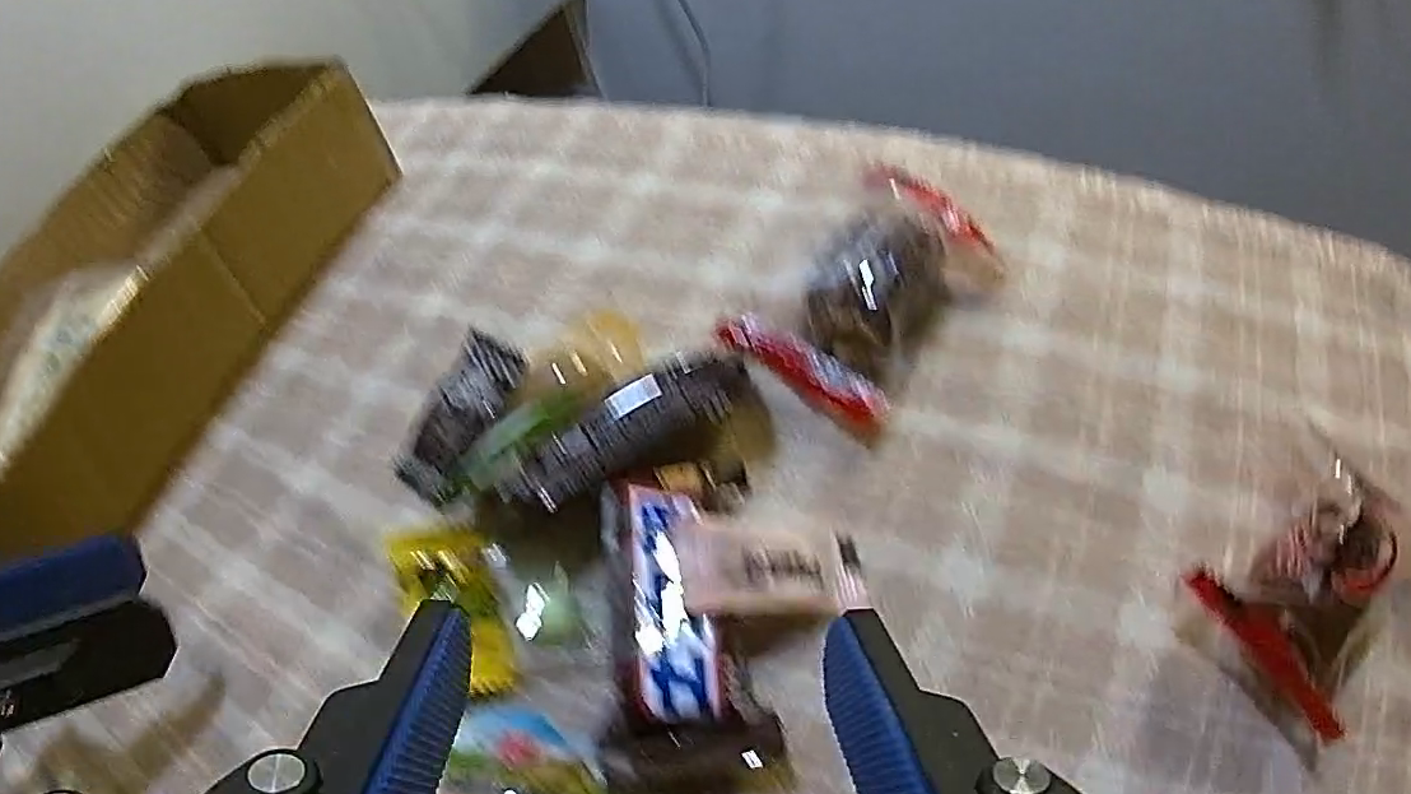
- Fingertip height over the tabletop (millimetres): 53
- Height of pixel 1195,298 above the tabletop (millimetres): 0
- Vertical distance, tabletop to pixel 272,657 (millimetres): 0
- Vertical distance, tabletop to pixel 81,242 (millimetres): 37
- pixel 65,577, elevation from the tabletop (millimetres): 67
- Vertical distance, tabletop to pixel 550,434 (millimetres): 26
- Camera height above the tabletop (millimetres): 175
